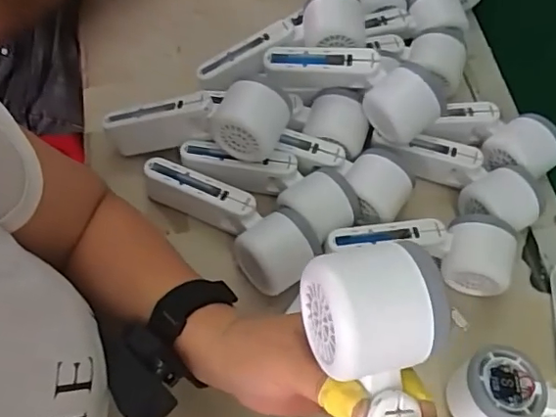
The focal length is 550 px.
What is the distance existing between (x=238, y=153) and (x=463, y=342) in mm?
254

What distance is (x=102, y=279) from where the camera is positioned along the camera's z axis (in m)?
0.361

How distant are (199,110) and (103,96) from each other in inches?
4.93

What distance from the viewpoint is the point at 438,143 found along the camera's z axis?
514mm

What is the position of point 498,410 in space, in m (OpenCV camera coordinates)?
(0.160, 0.146, 0.396)

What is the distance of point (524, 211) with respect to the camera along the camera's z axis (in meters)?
0.491

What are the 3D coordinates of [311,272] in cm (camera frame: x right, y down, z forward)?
(1.6, 3.0, 25.6)

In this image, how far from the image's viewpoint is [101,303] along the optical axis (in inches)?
14.07

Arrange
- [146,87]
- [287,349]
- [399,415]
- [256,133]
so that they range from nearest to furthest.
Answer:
[399,415]
[287,349]
[256,133]
[146,87]

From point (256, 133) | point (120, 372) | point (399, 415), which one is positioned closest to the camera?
point (399, 415)

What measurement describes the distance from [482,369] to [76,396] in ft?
0.938

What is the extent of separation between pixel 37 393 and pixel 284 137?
0.978ft

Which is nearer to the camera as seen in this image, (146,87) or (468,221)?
(468,221)

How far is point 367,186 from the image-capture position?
500 millimetres

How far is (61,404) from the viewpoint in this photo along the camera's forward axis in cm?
29.9

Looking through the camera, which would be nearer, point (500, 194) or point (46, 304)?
point (46, 304)

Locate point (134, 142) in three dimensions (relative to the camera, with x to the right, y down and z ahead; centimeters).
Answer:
(-13.0, -6.0, 49.9)

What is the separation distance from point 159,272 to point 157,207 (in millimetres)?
141

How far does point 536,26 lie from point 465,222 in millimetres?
856

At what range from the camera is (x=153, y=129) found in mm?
486

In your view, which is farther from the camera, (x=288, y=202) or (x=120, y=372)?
(x=288, y=202)

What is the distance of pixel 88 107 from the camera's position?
535 mm

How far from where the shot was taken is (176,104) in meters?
0.481
